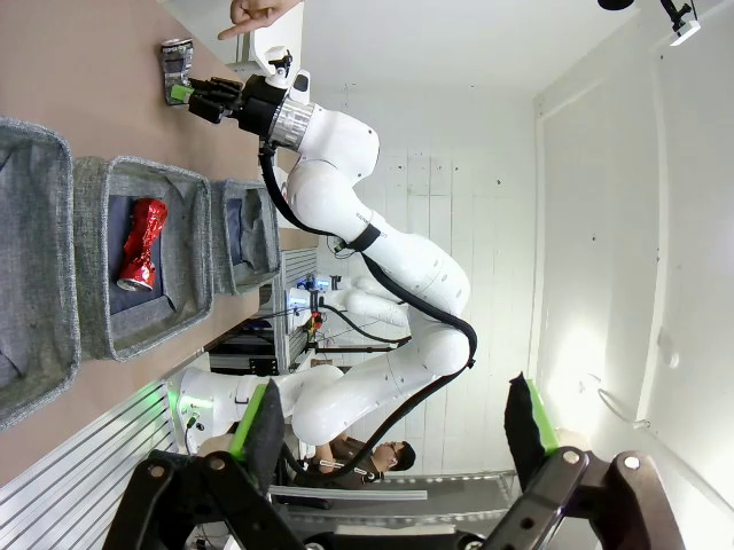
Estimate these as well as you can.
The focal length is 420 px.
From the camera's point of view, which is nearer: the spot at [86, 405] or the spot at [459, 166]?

the spot at [86, 405]

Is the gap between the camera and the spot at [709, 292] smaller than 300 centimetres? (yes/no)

yes

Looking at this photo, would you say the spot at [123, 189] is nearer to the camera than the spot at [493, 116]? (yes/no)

yes

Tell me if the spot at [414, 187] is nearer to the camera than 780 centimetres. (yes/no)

yes

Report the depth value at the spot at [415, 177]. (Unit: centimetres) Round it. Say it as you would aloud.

three hundred sixty-one centimetres

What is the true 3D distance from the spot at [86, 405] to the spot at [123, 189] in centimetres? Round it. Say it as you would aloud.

twenty-eight centimetres

